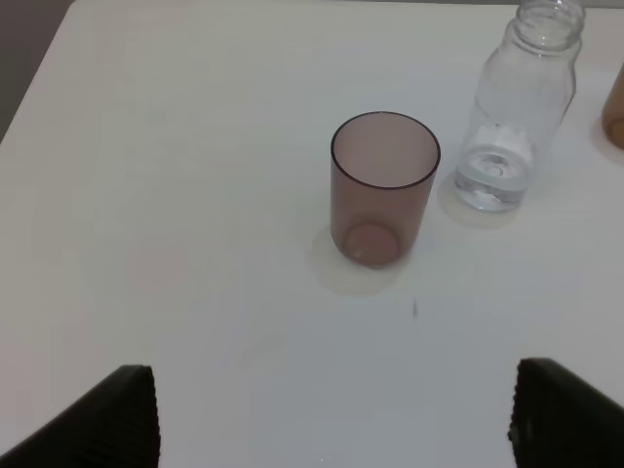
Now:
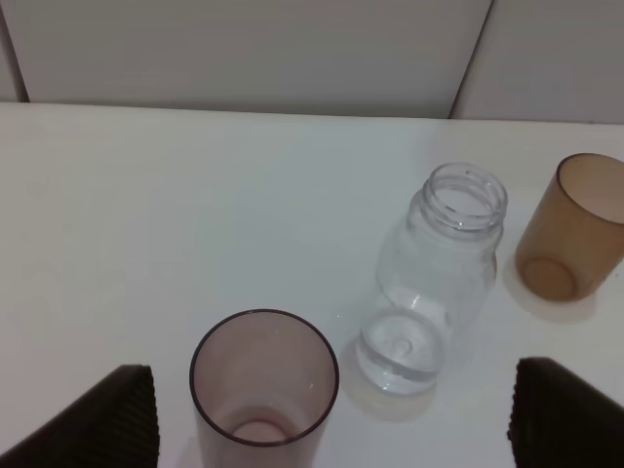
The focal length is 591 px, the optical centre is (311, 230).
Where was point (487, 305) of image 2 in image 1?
[573, 153]
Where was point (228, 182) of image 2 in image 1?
[347, 58]
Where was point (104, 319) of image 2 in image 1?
[254, 151]
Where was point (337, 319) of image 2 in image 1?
hidden
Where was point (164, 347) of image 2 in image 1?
[299, 171]
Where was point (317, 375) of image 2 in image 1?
[422, 165]
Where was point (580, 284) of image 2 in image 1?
out of view
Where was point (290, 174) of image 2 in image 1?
[400, 52]
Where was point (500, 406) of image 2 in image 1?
[576, 223]
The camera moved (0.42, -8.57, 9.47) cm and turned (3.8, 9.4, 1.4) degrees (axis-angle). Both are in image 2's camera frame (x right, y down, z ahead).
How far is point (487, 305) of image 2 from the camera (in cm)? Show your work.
Same point in image 1: (573, 153)
Lens distortion: small
With the camera's turn undone = (573, 153) rotated by (-3.8, -9.4, -1.4) degrees = (461, 191)
Parallax in y = 191 - 305 = -114 px
Pixels from centre = 191 - 230 = -39 px
Depth = (focal length * move down - pixels from centre * move ahead) / parallax = (591 * (-8.57) - (-39) * 9.47) / (-114) = (-5064.87 - (-369.33)) / (-114) = -4695.54 / (-114) = 41.2 cm
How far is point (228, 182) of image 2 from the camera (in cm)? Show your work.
Same point in image 1: (347, 58)
Lens distortion: small
With the camera's turn undone = (347, 58) rotated by (-3.8, -9.4, -1.4) degrees = (246, 100)
Parallax in y = 100 - 182 = -82 px
Pixels from centre = 100 - 230 = -130 px
Depth = (focal length * move down - pixels from centre * move ahead) / parallax = (591 * (-8.57) - (-130) * 9.47) / (-82) = (-5064.87 - (-1231.1)) / (-82) = -3833.77 / (-82) = 46.8 cm
